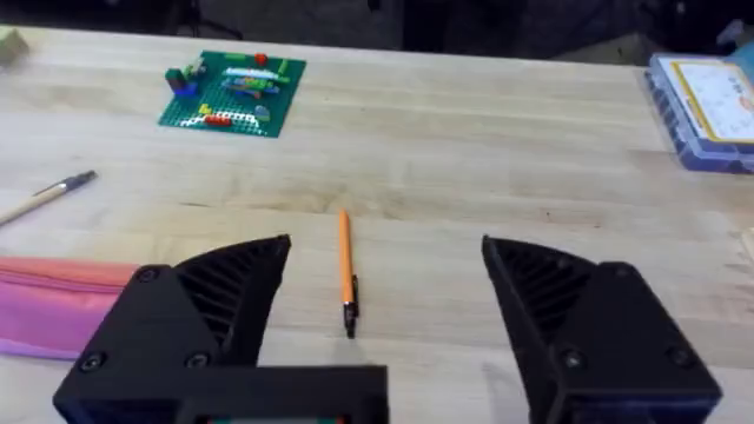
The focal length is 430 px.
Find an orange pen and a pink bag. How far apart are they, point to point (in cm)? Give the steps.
Orange pen: pixel (349, 282), depth ≈ 43.1 cm
Pink bag: pixel (59, 292), depth ≈ 34.6 cm
Difference across the image ≈ 22.7 cm
Depth difference = 43.1 - 34.6 = 8.5 cm
Total distance = sqrt(difference across the image^2 + depth difference^2) = sqrt(22.7^2 + 8.5^2) = 24.2 cm
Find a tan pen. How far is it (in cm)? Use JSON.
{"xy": [72, 183], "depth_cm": 49.9}
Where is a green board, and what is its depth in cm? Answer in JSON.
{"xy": [231, 105], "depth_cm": 58.3}
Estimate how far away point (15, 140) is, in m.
0.545
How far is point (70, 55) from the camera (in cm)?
64.9
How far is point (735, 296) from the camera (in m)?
0.441
